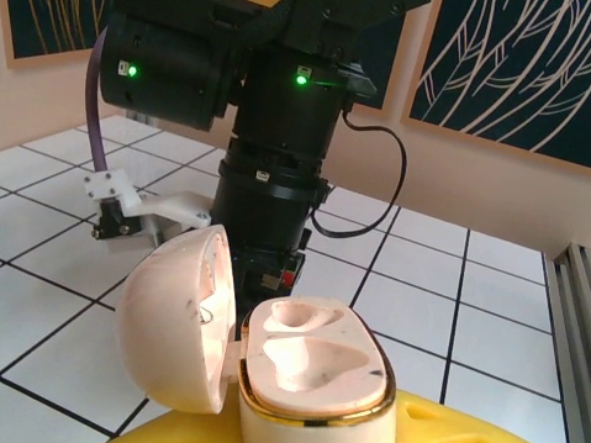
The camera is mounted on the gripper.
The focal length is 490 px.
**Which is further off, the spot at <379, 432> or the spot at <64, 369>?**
the spot at <64, 369>

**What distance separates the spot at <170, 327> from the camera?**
approx. 6.5 cm

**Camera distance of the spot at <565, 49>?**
approx. 61.6 cm

